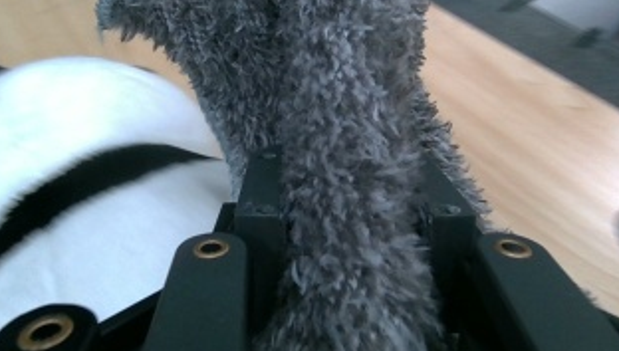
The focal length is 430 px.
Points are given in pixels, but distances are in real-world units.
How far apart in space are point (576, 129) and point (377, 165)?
297 mm

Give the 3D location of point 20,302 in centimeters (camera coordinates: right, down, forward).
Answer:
(-7.0, 3.1, 10.4)

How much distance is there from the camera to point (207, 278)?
0.063 metres

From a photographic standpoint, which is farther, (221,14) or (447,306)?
(221,14)

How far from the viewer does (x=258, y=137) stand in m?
0.109

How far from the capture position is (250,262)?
74 millimetres

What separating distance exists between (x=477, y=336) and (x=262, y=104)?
0.069m

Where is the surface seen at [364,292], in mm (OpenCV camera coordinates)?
(9, 19, 71)

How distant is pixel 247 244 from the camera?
76 mm

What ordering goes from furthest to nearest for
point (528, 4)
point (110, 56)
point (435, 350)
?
point (528, 4) > point (110, 56) > point (435, 350)

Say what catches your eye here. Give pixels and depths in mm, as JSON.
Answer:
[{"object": "panda", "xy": [58, 175], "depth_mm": 151}, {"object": "cloth", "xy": [326, 116], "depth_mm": 84}]

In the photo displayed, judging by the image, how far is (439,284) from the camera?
7.9 centimetres

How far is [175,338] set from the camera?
5.3 centimetres

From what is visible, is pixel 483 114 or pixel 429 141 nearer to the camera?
pixel 429 141

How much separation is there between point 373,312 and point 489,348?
1.7 centimetres

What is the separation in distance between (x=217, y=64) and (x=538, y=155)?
0.263 metres

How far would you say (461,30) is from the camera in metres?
0.377

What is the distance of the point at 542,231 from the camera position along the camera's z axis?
0.878 feet
